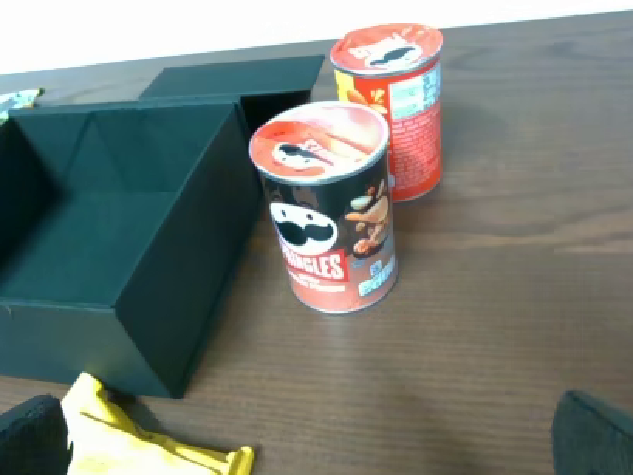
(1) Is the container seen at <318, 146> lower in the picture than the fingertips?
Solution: no
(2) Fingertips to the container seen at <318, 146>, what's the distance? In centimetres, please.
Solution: 17.8 centimetres
